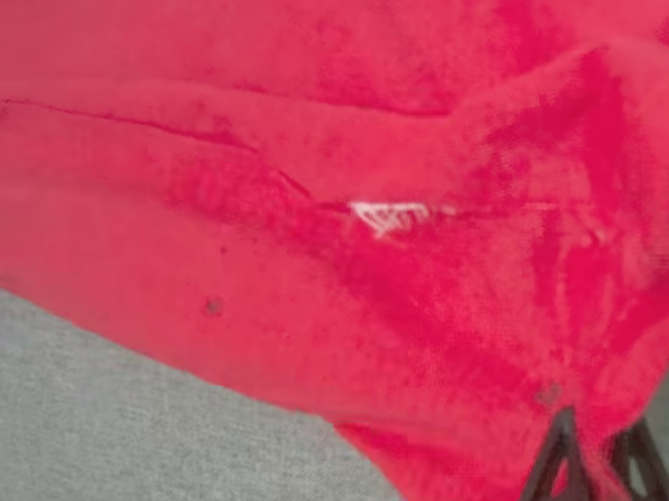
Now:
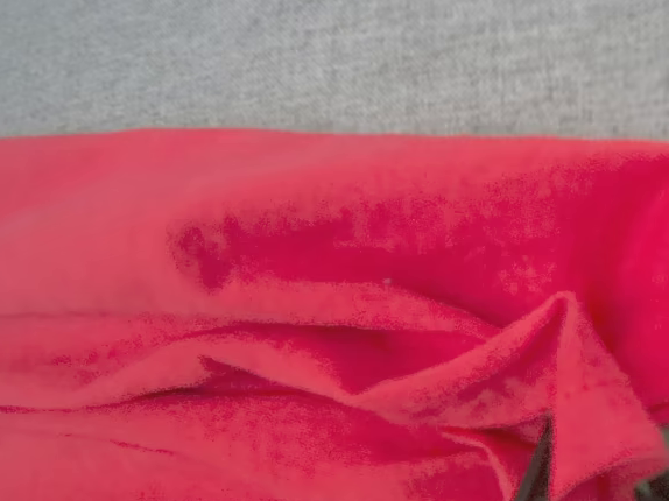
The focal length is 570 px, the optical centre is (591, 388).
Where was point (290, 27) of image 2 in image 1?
out of view
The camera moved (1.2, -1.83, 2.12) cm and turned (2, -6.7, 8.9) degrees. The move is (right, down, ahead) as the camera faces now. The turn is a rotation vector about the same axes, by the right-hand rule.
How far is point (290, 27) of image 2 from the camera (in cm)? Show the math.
Match in image 1: out of view, so can't triangulate
Depth by eye ≈ 12.1 cm
